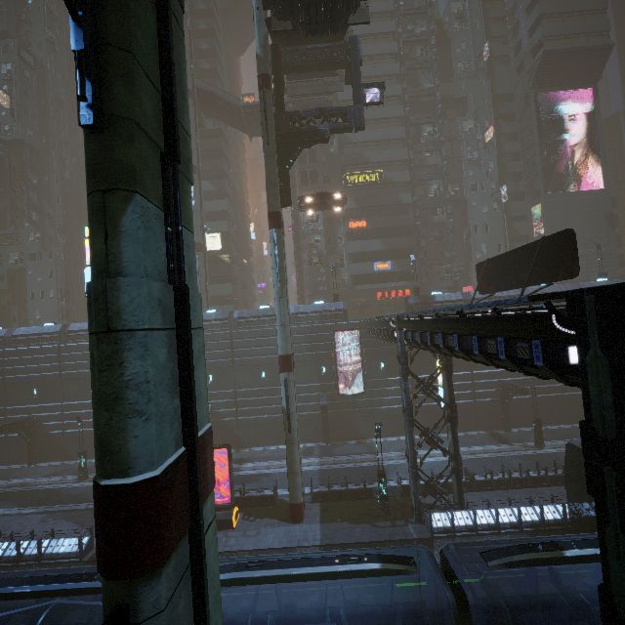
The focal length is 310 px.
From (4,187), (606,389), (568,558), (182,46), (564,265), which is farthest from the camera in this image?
(4,187)

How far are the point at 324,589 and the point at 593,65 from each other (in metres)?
64.8

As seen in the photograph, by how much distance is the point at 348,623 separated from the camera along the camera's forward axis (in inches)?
361

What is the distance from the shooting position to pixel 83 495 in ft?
80.4

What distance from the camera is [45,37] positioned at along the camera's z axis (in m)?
49.0

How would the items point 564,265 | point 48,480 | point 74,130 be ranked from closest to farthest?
point 564,265, point 48,480, point 74,130

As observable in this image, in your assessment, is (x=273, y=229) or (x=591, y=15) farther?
(x=591, y=15)

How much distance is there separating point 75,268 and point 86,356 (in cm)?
2976

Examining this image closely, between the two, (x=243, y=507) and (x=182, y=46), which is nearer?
(x=182, y=46)

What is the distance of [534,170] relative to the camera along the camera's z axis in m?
44.0

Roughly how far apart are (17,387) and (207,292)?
21.5 m

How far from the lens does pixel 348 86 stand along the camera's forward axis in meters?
43.1

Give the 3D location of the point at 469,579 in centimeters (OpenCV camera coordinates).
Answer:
(752, 1281, 1498)

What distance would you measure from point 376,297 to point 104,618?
42567 millimetres

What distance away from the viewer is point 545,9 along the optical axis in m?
41.1

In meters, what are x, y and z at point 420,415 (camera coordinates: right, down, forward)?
(10.92, 10.43, 31.62)

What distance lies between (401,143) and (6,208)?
61535 millimetres

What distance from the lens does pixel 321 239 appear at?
143 ft

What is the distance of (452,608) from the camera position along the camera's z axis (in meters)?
7.88

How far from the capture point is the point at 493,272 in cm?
1812

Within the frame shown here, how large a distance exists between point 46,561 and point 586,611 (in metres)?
24.5

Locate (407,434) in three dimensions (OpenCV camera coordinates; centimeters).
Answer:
(563, 719, 1848)

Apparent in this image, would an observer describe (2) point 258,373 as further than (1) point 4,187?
No
